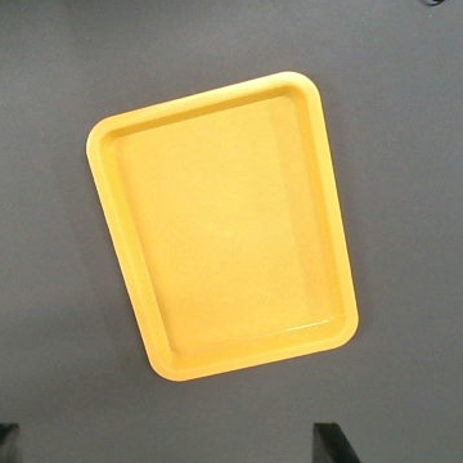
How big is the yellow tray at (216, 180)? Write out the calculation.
Physical size ≈ 33.4 cm
Edges: (196, 95), (262, 362)
Size in pixels = √((262 − 196)² + (362 − 95)²) = 275 px
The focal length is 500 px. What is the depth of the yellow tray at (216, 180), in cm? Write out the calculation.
Depth = focal length × physical size ÷ size in pixels = 500 × 33.4 ÷ 275 = 60.7 cm
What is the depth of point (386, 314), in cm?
63.8
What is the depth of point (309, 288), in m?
0.631
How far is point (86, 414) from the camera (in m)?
0.693
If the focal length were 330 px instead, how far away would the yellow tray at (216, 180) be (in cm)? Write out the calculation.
Depth = focal length × physical size ÷ size in pixels = 330 × 33.4 ÷ 275 = 40.1 cm
